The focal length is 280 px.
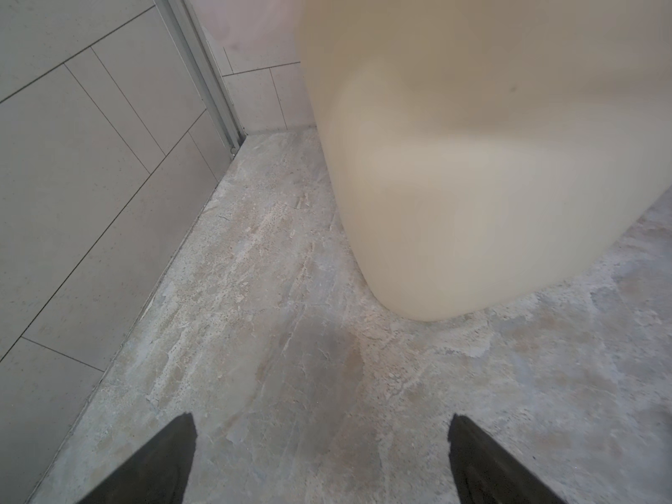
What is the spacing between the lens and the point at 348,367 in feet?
0.689

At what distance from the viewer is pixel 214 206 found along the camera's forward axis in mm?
367

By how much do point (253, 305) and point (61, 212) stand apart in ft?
0.672

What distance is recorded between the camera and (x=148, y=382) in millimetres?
231

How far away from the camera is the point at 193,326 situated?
25.8 centimetres

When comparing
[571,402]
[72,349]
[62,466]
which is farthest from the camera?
[72,349]

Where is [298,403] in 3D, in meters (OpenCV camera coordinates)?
(-0.028, 0.104, 0.200)

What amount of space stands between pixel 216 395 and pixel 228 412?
17 mm

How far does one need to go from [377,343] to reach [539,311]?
0.391ft

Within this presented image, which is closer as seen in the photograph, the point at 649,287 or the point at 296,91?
the point at 649,287

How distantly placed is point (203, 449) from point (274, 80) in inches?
17.65

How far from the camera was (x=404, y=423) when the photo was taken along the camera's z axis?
0.182 metres

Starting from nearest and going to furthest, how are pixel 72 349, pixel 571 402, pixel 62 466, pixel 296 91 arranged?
pixel 571 402
pixel 62 466
pixel 72 349
pixel 296 91

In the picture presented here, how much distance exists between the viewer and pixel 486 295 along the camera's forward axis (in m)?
0.201

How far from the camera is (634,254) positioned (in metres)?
0.226

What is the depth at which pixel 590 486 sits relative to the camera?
0.496 feet

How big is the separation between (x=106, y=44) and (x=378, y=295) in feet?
1.266

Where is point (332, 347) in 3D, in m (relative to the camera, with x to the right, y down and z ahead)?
(-0.003, 0.072, 0.221)

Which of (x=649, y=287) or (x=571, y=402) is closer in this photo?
(x=571, y=402)

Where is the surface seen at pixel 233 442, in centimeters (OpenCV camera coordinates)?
(-7.3, 12.7, 19.1)

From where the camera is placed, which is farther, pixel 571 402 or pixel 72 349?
pixel 72 349

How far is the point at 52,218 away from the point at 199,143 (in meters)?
0.230

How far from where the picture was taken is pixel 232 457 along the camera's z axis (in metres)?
0.186
